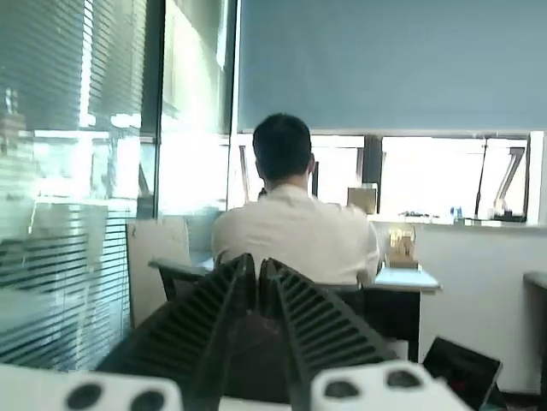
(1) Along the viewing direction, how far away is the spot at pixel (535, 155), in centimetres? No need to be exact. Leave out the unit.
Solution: 191
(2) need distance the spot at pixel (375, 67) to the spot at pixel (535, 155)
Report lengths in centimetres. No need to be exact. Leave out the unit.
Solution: 89
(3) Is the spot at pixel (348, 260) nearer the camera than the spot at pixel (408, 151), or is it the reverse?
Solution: spot at pixel (348, 260)
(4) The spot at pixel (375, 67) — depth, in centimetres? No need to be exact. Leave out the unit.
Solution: 190
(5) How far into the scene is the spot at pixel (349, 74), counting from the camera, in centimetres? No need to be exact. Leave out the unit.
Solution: 192
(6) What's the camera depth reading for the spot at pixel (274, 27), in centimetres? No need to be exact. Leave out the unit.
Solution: 197
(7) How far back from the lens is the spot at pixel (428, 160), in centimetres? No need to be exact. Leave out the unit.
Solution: 199
